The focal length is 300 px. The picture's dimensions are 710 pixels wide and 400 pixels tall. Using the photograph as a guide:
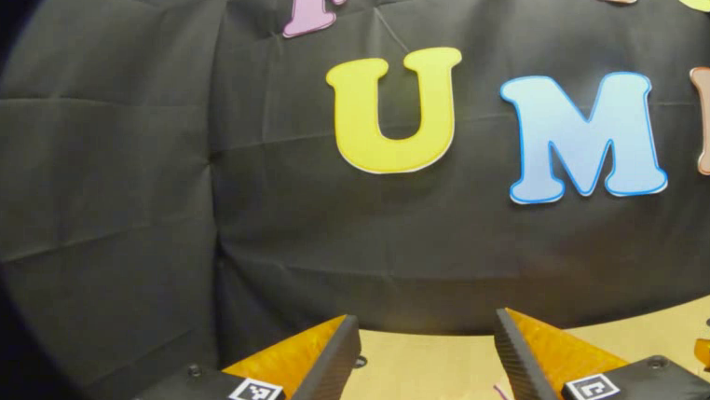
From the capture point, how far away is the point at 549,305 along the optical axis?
57.8 centimetres

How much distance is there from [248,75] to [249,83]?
0.04m

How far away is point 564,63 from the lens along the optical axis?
1.728ft

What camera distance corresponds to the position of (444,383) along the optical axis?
1.627 feet

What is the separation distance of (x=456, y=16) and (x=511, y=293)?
0.90 m

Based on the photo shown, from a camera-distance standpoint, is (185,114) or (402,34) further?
(185,114)

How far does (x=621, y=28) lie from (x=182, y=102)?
1.47 meters

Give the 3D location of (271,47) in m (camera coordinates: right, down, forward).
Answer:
(-0.344, -0.619, 0.944)

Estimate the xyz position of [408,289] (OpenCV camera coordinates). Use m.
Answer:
(0.127, 0.261, 0.723)

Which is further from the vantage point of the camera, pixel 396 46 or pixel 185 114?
pixel 185 114

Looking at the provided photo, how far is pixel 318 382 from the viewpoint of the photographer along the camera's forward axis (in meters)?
0.09

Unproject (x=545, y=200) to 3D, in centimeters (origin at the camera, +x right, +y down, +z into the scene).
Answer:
(42.1, 0.6, 56.7)

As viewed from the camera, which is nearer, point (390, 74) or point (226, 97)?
point (390, 74)

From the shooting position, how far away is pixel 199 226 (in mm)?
985

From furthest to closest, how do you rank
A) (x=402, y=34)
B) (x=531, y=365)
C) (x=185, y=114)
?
(x=185, y=114) → (x=402, y=34) → (x=531, y=365)

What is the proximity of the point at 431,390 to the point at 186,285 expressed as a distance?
2.711 ft

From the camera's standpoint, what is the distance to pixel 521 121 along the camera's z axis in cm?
58.1

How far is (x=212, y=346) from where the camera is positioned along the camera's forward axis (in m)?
0.88

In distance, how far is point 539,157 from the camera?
1.855 feet

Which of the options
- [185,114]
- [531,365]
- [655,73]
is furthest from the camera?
[185,114]

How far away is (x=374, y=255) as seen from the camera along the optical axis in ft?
2.49

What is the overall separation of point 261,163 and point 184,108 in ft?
1.41

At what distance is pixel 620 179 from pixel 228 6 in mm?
1727
